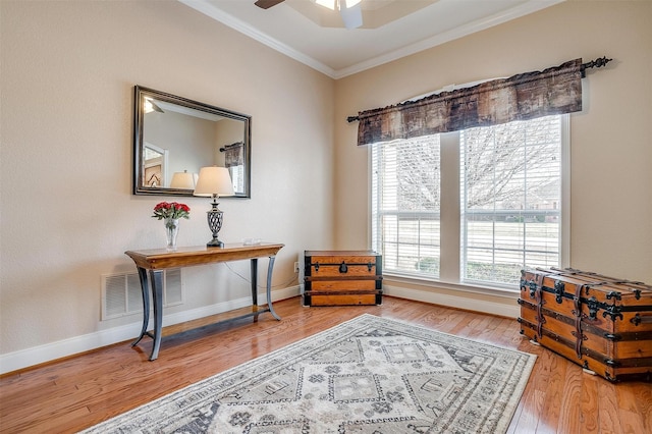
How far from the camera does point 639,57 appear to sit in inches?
102

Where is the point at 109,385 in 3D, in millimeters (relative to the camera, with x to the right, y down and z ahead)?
(-1319, 1027, 1970)

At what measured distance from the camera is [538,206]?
3.08 m

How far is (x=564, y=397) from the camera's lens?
181 centimetres

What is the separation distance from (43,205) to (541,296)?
3709 mm

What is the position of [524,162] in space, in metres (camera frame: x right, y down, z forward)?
(1.94, -0.53, 3.16)

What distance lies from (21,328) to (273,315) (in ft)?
6.07

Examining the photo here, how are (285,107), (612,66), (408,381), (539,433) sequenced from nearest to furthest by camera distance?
(539,433) < (408,381) < (612,66) < (285,107)

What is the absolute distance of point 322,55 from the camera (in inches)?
162

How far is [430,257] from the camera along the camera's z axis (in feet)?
12.4

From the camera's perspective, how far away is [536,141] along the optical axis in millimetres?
3088

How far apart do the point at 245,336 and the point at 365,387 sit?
1.24m

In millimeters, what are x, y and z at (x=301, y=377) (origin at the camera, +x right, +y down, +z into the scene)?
(-157, 1010, 2035)

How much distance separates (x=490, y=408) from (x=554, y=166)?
2.32m

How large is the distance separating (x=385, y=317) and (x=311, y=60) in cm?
329

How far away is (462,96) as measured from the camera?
344 centimetres

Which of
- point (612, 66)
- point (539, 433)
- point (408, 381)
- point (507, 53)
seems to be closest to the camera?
point (539, 433)

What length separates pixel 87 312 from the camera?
2.45 metres

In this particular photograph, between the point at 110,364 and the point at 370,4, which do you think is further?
the point at 370,4

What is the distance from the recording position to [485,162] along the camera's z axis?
3.40 metres

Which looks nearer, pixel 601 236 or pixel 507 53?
pixel 601 236

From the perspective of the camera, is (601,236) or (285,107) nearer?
(601,236)

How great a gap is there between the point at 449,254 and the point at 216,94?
3007 mm
